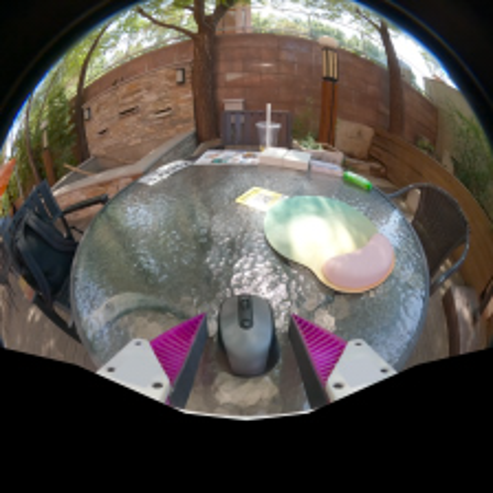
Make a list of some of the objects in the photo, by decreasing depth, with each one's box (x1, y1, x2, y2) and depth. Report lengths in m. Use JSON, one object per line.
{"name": "black chair", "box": [220, 110, 293, 150], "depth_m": 1.144}
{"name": "clear plastic cup", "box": [255, 121, 282, 150], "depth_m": 0.580}
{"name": "white box", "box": [258, 147, 288, 167], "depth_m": 0.535}
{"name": "white box", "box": [282, 150, 310, 172], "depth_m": 0.523}
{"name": "green marker", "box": [343, 172, 372, 191], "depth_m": 0.470}
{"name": "yellow card", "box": [235, 187, 286, 211], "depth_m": 0.396}
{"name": "green mouse pad", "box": [264, 196, 394, 293], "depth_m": 0.295}
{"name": "gray computer mouse", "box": [218, 295, 280, 376], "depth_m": 0.161}

